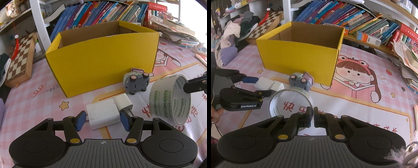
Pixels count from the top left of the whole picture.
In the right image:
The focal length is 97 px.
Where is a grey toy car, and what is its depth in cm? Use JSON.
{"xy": [300, 80], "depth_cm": 23.2}
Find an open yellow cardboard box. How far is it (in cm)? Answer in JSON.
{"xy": [299, 58], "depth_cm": 23.1}
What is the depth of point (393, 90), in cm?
26.7
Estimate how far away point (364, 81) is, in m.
0.289
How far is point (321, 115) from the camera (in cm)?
10.0
